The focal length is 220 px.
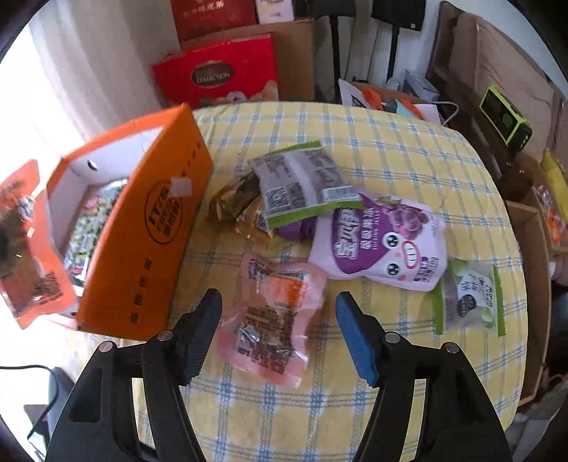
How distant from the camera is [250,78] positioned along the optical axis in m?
0.438

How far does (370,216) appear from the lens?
0.139m

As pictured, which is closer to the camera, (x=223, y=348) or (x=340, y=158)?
(x=223, y=348)

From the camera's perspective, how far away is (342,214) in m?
0.146

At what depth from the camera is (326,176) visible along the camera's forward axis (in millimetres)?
138

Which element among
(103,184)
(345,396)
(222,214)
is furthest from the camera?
(103,184)

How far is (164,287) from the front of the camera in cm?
13.7

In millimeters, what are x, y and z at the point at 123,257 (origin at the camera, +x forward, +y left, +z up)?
(99, 86, -12)

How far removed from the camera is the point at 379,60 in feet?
2.038

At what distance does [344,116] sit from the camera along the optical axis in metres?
0.235

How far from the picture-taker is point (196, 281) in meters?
0.153

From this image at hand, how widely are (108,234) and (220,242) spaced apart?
3.56 inches

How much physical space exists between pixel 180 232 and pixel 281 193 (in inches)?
3.34

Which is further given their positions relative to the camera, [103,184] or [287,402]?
[103,184]

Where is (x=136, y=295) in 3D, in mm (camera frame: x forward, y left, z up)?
(108, 85, -36)

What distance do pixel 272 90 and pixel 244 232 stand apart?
48.1cm

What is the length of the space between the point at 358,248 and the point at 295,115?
192 millimetres

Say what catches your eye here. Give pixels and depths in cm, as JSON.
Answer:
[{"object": "purple grape pouch", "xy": [383, 245], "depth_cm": 13.1}, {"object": "pink snack packet", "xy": [273, 316], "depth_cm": 13.1}, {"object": "yellow checked tablecloth", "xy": [390, 142], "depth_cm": 20.7}]
